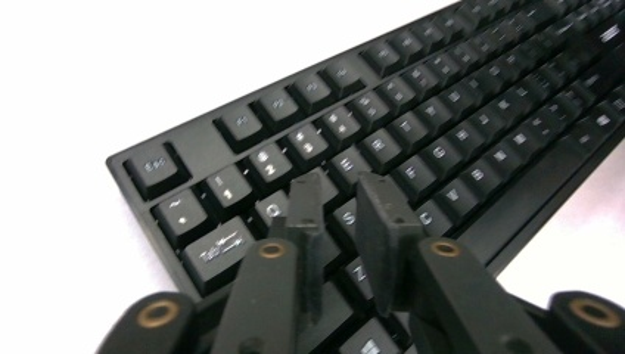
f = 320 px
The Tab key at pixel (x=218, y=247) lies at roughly 11.2 cm from the camera.
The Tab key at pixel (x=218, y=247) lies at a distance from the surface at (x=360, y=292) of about 5.3 cm.
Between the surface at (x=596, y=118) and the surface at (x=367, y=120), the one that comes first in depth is the surface at (x=367, y=120).
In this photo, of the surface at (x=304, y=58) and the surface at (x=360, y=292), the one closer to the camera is the surface at (x=360, y=292).
